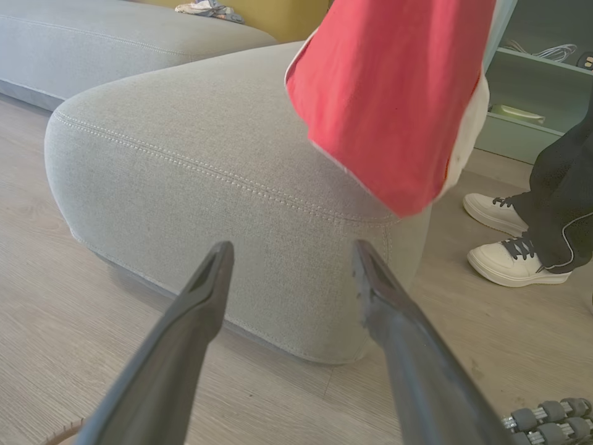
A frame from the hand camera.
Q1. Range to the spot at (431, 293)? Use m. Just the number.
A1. 0.706

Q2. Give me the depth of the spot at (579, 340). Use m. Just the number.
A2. 0.650

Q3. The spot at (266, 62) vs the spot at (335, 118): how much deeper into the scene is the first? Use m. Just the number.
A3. 0.406

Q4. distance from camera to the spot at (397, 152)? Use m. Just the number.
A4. 0.225

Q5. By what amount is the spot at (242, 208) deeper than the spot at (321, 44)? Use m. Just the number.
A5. 0.098

